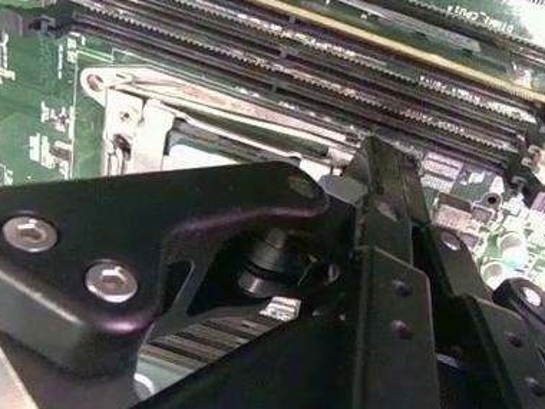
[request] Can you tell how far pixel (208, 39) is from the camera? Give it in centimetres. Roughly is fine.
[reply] 16 centimetres
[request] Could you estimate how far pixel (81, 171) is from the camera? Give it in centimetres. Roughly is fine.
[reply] 20 centimetres
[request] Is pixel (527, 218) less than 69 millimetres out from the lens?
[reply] no
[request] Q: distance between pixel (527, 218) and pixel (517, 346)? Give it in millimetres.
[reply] 95 millimetres
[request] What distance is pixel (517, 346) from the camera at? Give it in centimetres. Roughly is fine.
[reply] 9 centimetres
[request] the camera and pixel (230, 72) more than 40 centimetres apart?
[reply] no
